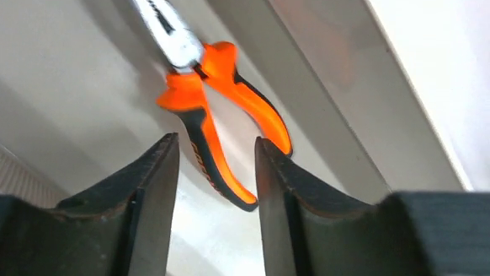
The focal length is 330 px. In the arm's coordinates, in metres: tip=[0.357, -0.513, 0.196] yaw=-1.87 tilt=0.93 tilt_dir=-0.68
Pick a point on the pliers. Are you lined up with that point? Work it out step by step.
Pliers: pixel (197, 62)
Going straight down, the gripper lands at: (205, 137)
Error right in the image ≈ -0.006 m
Error up in the image ≈ 0.036 m
Image right, in the arm's axes = (cos(yaw), sin(yaw)) = (cos(-1.87), sin(-1.87)) = (-0.295, -0.956)
Image up, in the arm's axes = (-sin(yaw), cos(yaw)) = (0.956, -0.295)
Move = error right × image right + error up × image up = -0.006 × (-0.295, -0.956) + 0.036 × (0.956, -0.295) = (0.036, -0.005) m
Target = tip + move = (0.357, -0.513) + (0.036, -0.005) = (0.393, -0.518) m
Distance to move = √(0.036² + (-0.005)²) = 0.036 m
Lined up (within 0.02 m)? 0.036 ≥ 0.02, so no
